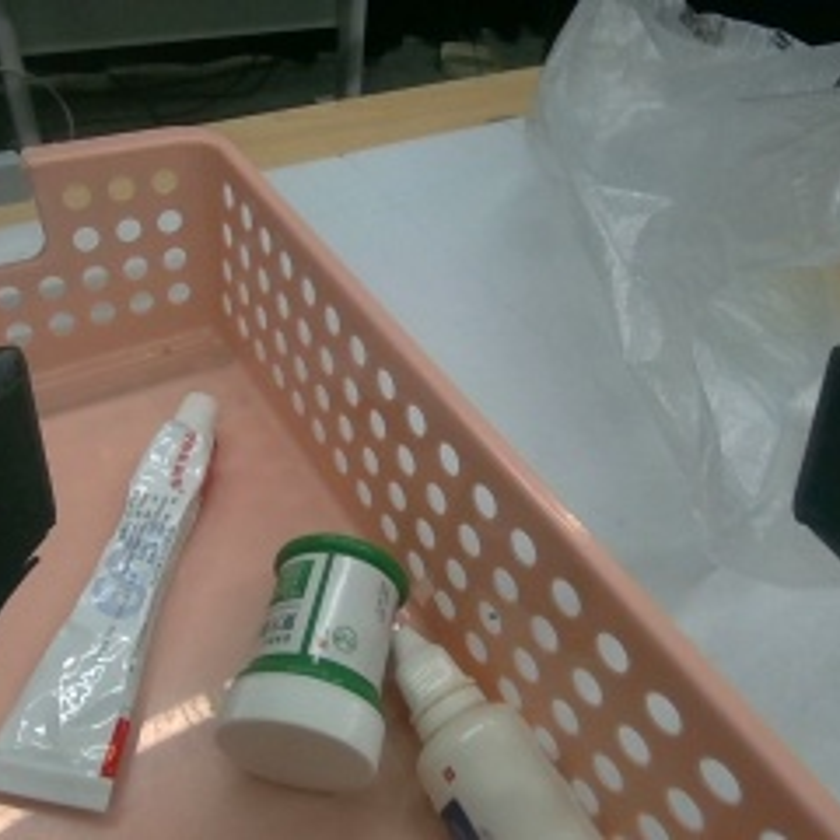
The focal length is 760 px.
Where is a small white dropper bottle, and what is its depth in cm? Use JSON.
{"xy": [481, 750], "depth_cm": 18.0}
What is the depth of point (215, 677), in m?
0.21
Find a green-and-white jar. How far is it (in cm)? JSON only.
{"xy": [316, 659], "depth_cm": 18.2}
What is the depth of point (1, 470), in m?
0.07
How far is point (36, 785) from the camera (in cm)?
18.5
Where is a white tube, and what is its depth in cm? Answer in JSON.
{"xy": [113, 593], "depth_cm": 21.2}
